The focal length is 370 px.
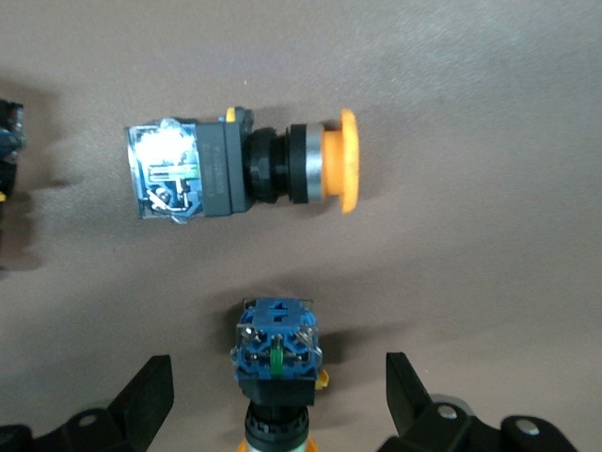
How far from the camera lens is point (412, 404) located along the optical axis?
11.3cm

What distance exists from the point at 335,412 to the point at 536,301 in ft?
0.370

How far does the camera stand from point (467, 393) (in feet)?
0.604

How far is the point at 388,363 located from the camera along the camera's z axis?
0.141 m

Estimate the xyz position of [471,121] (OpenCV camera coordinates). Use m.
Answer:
(0.070, -0.044, 0.150)

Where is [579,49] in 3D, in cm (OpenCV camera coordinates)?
(11.0, -7.1, 14.4)

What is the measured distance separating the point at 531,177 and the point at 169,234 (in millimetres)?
160

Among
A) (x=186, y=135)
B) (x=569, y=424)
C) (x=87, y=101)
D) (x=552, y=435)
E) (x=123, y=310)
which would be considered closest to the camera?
(x=552, y=435)

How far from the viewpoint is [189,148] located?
4.79 inches

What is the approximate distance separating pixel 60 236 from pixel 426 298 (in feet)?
0.549

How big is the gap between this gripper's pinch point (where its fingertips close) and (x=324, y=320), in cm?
2.7

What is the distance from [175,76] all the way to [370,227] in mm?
101

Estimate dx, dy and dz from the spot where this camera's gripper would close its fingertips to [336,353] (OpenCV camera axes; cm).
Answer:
(2.7, 0.2, 1.3)

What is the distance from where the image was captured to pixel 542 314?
174mm

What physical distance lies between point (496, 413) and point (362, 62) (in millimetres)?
185

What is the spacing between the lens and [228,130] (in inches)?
4.79

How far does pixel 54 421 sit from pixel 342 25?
0.753 feet

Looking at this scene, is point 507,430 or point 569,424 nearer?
point 507,430

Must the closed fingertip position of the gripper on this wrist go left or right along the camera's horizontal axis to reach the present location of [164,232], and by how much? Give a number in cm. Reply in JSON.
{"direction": "left", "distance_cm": 5.0}

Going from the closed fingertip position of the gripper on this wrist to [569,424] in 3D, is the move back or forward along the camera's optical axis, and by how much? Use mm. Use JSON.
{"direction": "forward", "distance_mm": 27}

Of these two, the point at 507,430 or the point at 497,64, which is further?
the point at 497,64

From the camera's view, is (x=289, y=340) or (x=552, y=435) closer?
(x=552, y=435)

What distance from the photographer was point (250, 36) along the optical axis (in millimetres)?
140

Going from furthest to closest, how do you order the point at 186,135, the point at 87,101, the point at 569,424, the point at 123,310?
the point at 569,424
the point at 123,310
the point at 87,101
the point at 186,135

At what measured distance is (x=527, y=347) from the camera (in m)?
0.178

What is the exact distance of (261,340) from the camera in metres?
0.145

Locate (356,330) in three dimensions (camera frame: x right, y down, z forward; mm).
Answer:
(26, 49, 174)
